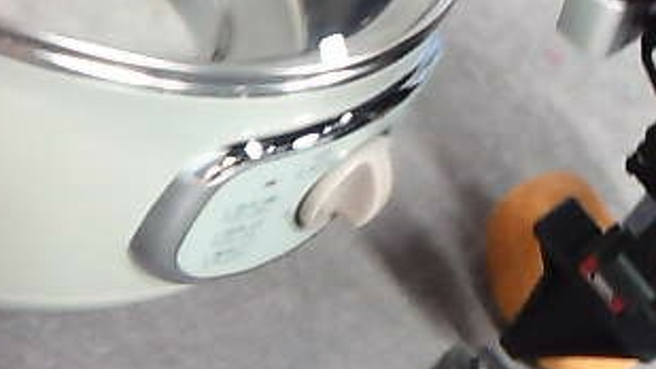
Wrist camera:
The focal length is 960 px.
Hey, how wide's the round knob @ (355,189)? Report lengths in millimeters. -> 33 mm
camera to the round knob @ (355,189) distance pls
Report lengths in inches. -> 12.2 in
